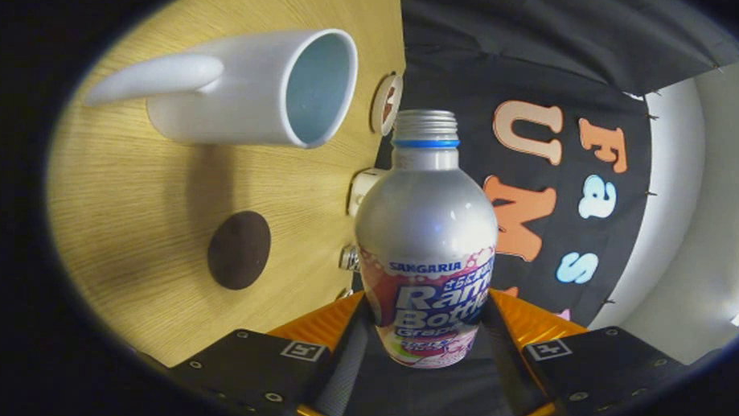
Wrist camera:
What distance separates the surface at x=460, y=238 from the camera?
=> 3.6 in
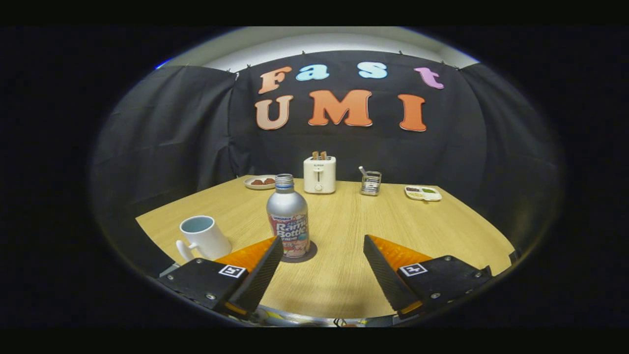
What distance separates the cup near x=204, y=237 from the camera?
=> 8.2 in
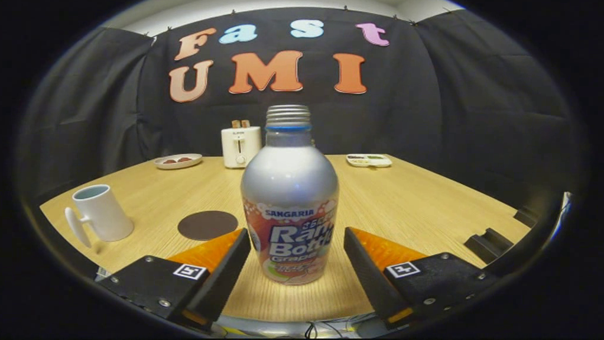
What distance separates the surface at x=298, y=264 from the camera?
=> 5.3 in
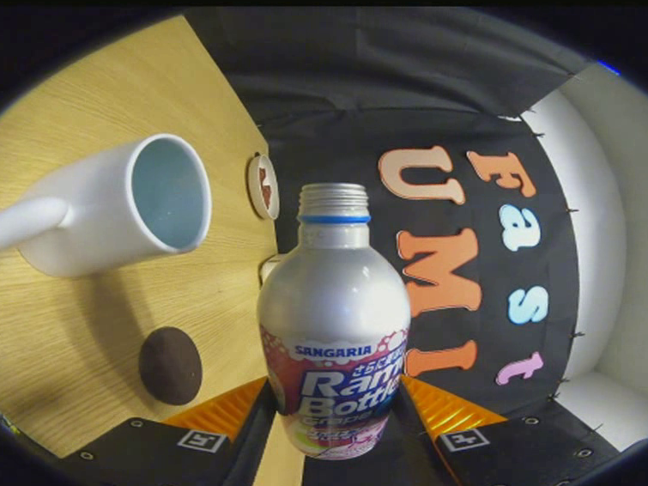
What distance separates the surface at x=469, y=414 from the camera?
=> 3.1 in
